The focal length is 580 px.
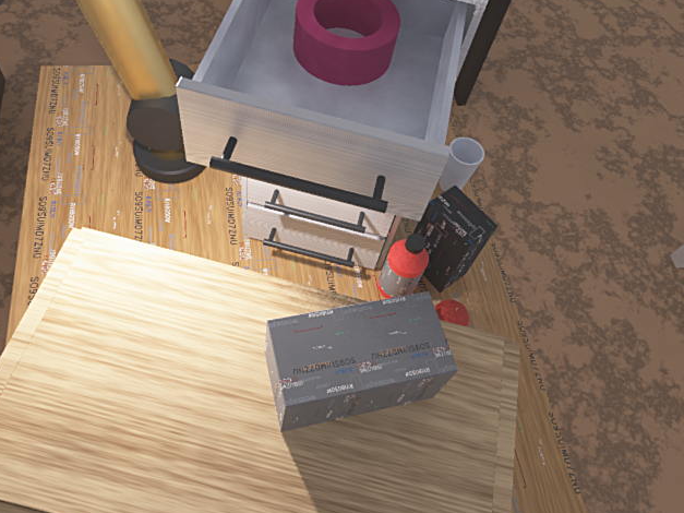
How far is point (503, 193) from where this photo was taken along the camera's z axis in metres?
2.281

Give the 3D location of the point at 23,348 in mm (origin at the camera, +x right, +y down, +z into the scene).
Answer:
(-263, 76, 472)

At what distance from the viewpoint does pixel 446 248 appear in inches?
36.86

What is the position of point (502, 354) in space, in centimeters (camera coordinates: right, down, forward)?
(14.7, 9.0, 53.1)

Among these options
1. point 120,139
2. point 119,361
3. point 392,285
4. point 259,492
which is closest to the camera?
point 259,492

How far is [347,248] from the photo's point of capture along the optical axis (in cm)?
97.8

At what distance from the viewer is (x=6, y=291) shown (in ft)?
5.899

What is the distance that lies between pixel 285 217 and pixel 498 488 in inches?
22.75

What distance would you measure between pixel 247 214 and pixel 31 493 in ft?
2.018

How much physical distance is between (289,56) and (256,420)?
1.299 feet

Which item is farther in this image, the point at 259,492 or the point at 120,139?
the point at 120,139

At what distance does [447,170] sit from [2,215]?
1583 millimetres

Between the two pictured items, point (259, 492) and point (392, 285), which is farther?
point (392, 285)

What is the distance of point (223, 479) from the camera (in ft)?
1.456

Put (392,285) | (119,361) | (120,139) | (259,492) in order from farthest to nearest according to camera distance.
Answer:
1. (120,139)
2. (392,285)
3. (119,361)
4. (259,492)

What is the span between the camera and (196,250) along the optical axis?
999 mm

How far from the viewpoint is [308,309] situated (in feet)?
1.728

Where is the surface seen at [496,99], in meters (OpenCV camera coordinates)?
(0.682, -0.689, 2.550)

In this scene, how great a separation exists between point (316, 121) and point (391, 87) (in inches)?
7.78

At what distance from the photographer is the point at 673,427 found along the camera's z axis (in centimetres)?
188.0

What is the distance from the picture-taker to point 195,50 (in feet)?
8.037

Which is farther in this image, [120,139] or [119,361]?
[120,139]

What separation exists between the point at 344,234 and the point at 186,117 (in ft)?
1.555
